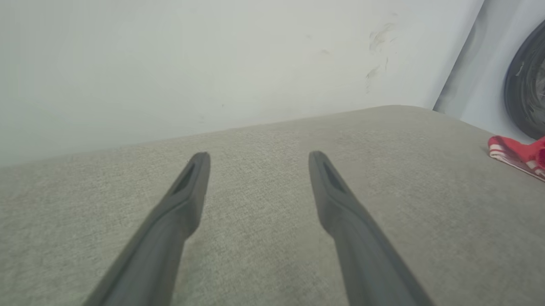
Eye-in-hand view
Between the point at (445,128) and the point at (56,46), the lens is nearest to the point at (56,46).
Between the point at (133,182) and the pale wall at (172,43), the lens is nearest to the point at (133,182).
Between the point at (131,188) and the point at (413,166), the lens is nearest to the point at (131,188).
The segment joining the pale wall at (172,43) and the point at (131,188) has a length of 26.5 cm.
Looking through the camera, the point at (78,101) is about 33.5 cm away.
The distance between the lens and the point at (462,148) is 35.2 cm.
